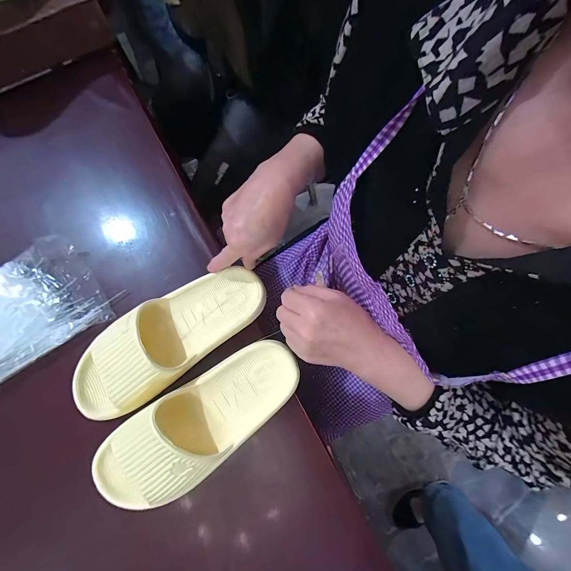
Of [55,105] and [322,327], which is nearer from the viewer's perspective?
[322,327]

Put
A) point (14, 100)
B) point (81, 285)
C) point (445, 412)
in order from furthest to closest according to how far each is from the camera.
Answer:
1. point (14, 100)
2. point (81, 285)
3. point (445, 412)

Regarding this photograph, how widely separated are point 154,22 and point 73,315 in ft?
3.25

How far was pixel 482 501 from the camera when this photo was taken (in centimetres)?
99.6

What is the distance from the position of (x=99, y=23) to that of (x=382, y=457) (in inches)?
54.94

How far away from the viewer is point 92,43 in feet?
1.55

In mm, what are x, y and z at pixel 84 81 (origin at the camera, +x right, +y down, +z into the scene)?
(-372, -377, 530)

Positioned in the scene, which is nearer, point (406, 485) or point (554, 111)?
point (554, 111)

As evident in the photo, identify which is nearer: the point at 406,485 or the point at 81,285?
the point at 81,285

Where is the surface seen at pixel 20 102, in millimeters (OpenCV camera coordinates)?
(-468, -324, 506)

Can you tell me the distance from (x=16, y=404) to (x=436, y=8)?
0.64 metres

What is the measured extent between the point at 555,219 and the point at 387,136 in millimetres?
119

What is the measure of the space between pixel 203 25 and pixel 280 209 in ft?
1.80

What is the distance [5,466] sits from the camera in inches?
16.16

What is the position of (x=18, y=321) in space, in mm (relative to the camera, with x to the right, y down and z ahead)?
(-353, 47, 378)

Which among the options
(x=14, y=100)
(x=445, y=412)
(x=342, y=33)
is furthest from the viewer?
(x=14, y=100)

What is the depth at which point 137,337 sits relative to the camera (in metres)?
0.32

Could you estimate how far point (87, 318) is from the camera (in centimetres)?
39.0

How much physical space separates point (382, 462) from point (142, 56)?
5.303ft

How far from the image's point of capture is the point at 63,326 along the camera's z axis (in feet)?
1.26

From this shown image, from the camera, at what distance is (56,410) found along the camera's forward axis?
1.495 ft

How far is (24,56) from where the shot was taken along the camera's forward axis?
0.44 metres

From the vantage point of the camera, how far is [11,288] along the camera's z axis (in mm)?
382
